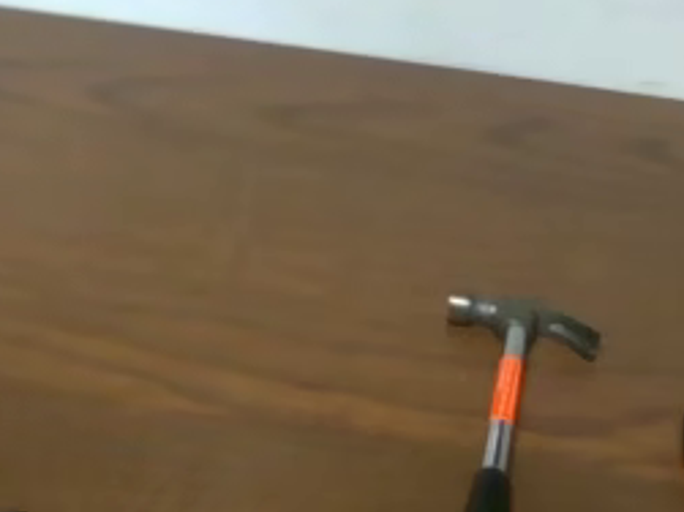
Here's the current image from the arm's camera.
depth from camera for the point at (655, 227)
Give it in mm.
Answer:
Approx. 449 mm
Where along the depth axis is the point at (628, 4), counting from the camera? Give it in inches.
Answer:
Approx. 21 in
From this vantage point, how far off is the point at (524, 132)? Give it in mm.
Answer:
Approx. 527 mm
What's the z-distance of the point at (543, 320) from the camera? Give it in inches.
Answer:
Approx. 15 in
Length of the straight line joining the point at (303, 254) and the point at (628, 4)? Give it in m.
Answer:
Approx. 0.29 m
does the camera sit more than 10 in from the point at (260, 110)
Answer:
Yes
